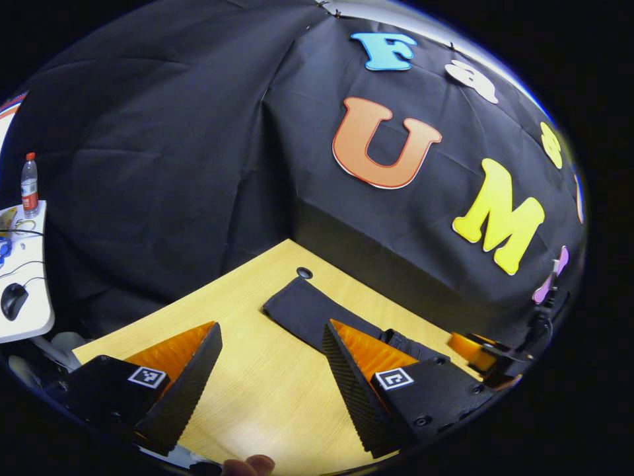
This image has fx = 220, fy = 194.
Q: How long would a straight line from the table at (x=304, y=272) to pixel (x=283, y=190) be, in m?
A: From the table at (x=304, y=272) to pixel (x=283, y=190) it is 0.327m.
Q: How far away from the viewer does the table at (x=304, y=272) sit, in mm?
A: In this image, the depth of the table at (x=304, y=272) is roughly 597mm.
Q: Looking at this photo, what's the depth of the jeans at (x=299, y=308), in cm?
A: From the viewpoint of this photo, the jeans at (x=299, y=308) is 44.0cm away.
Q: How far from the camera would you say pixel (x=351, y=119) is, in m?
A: Looking through the camera, pixel (x=351, y=119) is about 0.551m away.
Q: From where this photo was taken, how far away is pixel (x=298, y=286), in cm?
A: From the lens, pixel (x=298, y=286) is about 51.3cm away.
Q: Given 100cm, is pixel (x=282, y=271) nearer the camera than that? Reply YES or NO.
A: YES.
